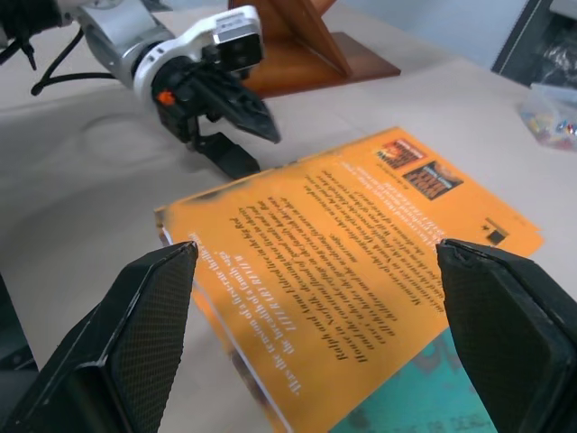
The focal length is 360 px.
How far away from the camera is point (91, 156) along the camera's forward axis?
1.118 feet

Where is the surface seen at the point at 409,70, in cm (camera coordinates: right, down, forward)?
(21.8, -25.1, 60.5)

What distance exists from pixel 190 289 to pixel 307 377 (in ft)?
0.341

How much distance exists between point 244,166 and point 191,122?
0.210 ft

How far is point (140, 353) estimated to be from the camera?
0.066 meters

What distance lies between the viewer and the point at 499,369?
0.230 ft

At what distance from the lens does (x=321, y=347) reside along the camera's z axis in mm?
188

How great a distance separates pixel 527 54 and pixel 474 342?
0.974 metres

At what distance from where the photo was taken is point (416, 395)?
20.1 centimetres

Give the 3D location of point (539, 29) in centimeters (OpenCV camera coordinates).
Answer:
(56.2, -41.0, 76.4)

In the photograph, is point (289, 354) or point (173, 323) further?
point (289, 354)

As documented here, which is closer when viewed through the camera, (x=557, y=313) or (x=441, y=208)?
(x=557, y=313)

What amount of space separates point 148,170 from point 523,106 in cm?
55.5

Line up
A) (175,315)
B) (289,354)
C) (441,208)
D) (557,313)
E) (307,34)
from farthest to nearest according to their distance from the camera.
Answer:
(307,34), (441,208), (289,354), (175,315), (557,313)

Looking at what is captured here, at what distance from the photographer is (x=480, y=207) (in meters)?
0.284

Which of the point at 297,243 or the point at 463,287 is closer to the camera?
the point at 463,287

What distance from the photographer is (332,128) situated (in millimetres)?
436

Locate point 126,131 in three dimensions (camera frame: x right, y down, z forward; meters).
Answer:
(-0.165, -0.090, 0.373)

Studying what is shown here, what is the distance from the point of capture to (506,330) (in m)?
0.068

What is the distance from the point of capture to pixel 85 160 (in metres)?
0.337

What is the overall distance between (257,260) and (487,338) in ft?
0.515

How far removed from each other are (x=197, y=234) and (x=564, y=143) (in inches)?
20.49

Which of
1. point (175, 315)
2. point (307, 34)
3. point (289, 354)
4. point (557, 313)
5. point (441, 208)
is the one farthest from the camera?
point (307, 34)
